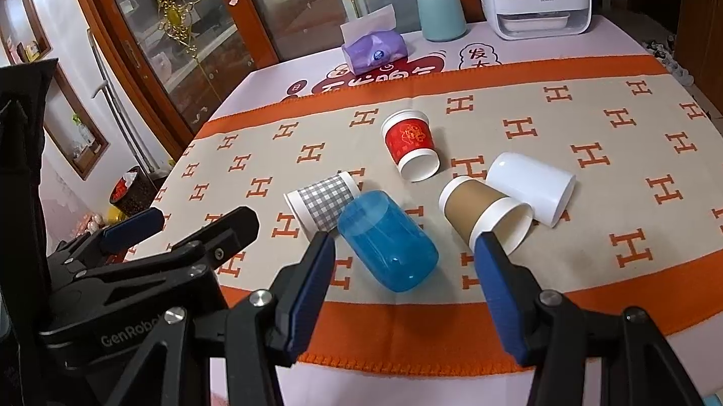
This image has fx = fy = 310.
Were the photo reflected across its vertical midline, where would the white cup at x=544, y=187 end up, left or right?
left

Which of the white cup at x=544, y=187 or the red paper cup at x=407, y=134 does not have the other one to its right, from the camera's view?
the white cup

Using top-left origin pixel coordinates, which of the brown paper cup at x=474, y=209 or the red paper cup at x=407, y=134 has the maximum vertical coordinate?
the brown paper cup

